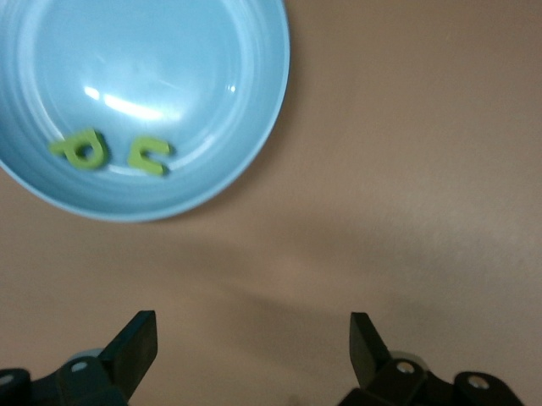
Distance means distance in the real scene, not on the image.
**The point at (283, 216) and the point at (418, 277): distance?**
0.107 m

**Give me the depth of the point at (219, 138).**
0.215 m

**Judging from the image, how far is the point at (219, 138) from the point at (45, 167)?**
0.112 m

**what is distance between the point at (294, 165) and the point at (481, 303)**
0.169 m

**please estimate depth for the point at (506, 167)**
0.228 m

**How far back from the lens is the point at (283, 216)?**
0.227 m

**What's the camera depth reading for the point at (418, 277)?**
0.233 m

